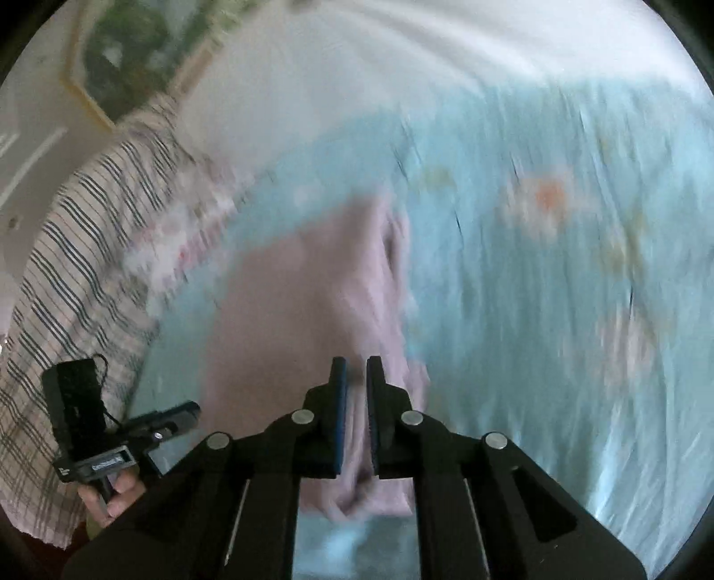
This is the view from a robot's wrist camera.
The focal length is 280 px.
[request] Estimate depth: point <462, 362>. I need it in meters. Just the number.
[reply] 0.177
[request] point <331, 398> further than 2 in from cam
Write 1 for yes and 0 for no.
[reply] 1
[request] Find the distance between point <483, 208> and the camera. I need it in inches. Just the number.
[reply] 9.8
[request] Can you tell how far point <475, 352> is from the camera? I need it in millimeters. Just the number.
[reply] 175
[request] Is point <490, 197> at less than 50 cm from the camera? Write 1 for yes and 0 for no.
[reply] 1
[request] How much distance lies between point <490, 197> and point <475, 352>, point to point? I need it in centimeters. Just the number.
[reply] 17.0
